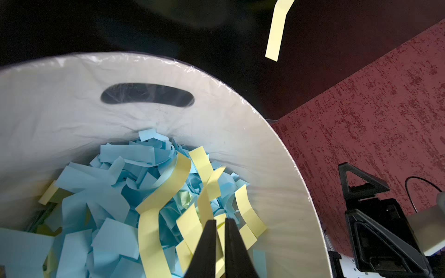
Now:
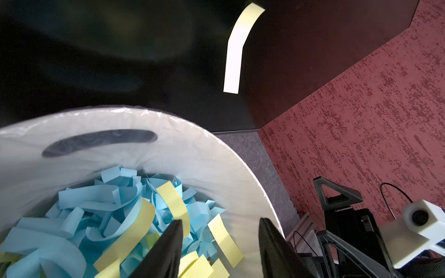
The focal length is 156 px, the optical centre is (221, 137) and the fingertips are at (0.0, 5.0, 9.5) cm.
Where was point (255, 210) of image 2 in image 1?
[282, 183]
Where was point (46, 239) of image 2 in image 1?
[92, 182]
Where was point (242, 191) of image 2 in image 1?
[270, 164]
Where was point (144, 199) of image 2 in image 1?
[181, 157]
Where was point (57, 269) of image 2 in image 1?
[101, 208]
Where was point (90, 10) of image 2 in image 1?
out of view
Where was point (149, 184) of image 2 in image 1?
[181, 149]
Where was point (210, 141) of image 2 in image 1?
[244, 110]
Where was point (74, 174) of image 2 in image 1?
[116, 129]
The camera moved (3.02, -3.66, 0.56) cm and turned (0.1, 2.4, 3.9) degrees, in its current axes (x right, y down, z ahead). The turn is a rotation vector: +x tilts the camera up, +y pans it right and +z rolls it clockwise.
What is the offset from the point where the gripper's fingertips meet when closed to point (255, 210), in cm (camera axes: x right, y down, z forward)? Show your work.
Same point in image 1: (282, 183)
Lens distortion: small
With the camera's turn undone = (282, 183) rotated by (-0.1, -2.4, -3.9) degrees = (278, 179)
Disparity in y = 179 - 210 = -31 px
Pixels from centre = 179 - 137 = 42 px
Depth = (focal length * move down - pixels from centre * move ahead) / disparity = (156 * (-3.66) - 42 * 0.56) / (-31) = (-570.96 - 23.52) / (-31) = -594.48 / (-31) = 19.2 cm
Right of the camera: about 4.2 cm
Down from the camera: about 8.3 cm
From the fingertips = (right, down, depth) - fingertips = (4.2, 8.3, 19.2) - (0.0, 5.0, 9.5) = (4.2, 3.3, 9.7) cm
Is that point where the fingertips would close? no
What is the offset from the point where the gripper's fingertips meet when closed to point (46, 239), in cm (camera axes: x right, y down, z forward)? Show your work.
Same point in image 1: (92, 182)
Lens distortion: small
With the camera's turn undone = (92, 182) rotated by (-0.1, -2.4, -3.9) degrees = (84, 193)
Disparity in y = 193 - 239 = -46 px
Pixels from centre = 193 - 137 = 56 px
Depth = (focal length * move down - pixels from centre * move ahead) / disparity = (156 * (-3.66) - 56 * 0.56) / (-46) = (-570.96 - 31.36) / (-46) = -602.32 / (-46) = 13.1 cm
Right of the camera: about -14.8 cm
Down from the camera: about 8.0 cm
From the fingertips = (right, down, depth) - fingertips = (-14.8, 8.0, 13.1) - (0.0, 5.0, 9.5) = (-14.8, 3.0, 3.6) cm
Is that point where the fingertips would close? no
